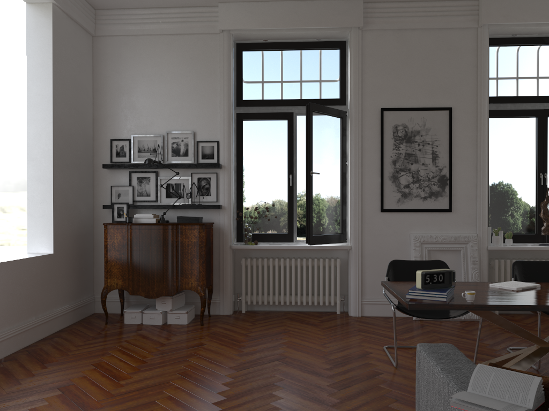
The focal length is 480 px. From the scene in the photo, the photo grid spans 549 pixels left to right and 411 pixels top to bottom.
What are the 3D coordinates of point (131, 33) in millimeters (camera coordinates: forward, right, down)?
(6195, -1869, -2382)

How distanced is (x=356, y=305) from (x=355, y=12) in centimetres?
369

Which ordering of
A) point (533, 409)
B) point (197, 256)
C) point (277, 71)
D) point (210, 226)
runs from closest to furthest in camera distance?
point (533, 409) < point (197, 256) < point (210, 226) < point (277, 71)

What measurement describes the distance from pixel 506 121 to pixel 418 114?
4.09 ft

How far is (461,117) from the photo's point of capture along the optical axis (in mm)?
5996

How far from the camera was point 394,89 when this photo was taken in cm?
604

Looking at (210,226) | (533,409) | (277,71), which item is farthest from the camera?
(277,71)

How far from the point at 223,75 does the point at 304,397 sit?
423cm

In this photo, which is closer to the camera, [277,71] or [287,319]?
[287,319]

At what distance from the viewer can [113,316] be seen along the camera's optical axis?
6104 millimetres

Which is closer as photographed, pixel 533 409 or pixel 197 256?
pixel 533 409

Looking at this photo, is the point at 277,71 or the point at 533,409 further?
the point at 277,71

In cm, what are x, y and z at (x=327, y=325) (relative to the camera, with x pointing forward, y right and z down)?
(558, 62, 129)

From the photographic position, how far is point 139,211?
6236 mm

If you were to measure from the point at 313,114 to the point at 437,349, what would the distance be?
402cm

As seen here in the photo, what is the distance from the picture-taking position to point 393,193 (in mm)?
6038

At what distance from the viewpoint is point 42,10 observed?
17.2 feet

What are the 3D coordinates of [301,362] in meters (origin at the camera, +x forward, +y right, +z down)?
(4.21, 0.24, 1.30)

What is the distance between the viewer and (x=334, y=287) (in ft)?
21.3

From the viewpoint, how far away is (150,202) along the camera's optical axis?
20.4 feet

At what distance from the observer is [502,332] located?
17.3 ft

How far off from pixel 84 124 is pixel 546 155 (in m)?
5.96

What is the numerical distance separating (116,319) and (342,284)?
9.74ft
